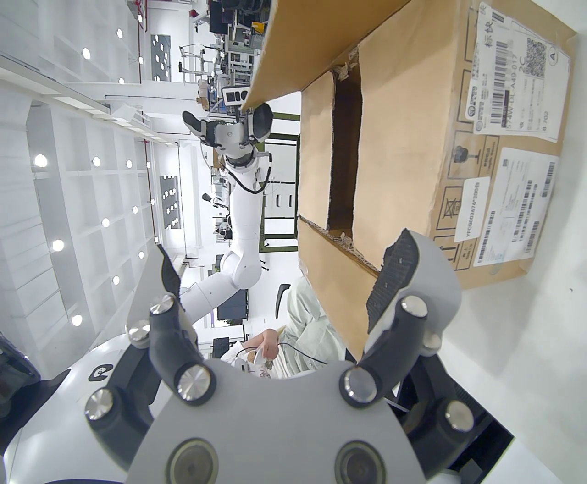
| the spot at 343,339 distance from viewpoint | 29.8 cm. |
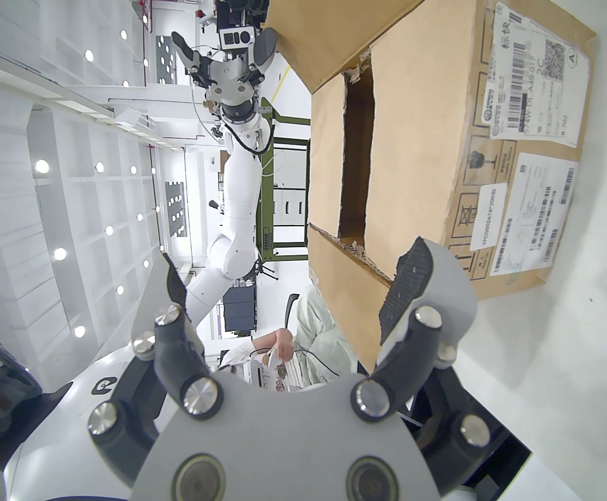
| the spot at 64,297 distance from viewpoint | 406.1 cm. |
